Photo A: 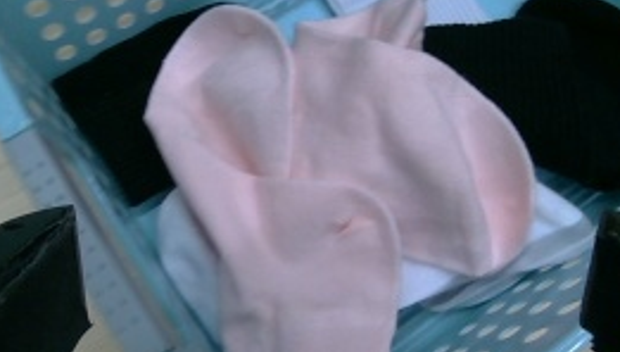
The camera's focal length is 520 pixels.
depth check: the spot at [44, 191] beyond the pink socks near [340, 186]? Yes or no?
no
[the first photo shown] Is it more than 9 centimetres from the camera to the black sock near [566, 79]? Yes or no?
yes
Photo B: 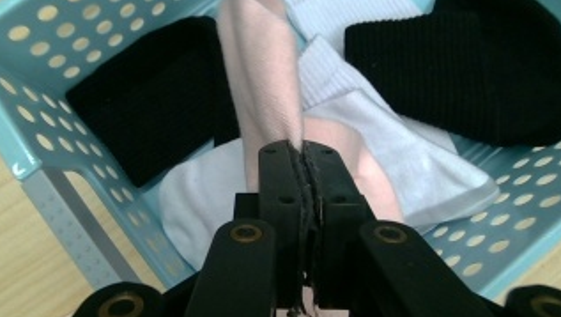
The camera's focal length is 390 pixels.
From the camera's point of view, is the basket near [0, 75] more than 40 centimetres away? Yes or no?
no
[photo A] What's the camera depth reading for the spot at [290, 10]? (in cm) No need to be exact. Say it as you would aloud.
twenty-six centimetres
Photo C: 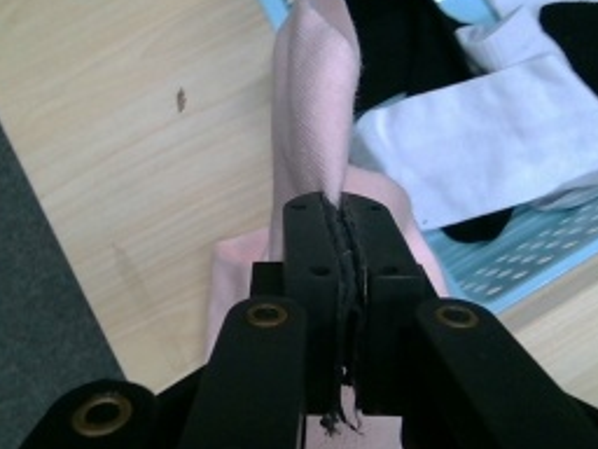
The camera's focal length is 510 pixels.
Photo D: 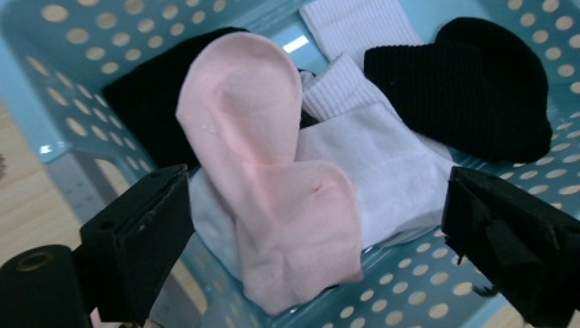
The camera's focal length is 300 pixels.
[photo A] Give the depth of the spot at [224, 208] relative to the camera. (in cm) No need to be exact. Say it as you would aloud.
twenty centimetres
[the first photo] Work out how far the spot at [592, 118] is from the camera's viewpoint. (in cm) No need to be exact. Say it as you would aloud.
twenty-four centimetres
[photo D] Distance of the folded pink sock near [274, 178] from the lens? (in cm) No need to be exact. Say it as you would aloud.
seventeen centimetres
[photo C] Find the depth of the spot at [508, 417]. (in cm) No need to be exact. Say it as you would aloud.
six centimetres
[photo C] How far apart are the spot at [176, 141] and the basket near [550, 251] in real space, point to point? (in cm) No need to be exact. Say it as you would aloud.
twenty-three centimetres
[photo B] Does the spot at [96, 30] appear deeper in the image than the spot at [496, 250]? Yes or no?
yes
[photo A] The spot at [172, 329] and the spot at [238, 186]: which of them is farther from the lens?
the spot at [238, 186]
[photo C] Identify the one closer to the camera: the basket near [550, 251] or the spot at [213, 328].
the basket near [550, 251]
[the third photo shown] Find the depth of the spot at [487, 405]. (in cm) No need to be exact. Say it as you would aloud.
six centimetres
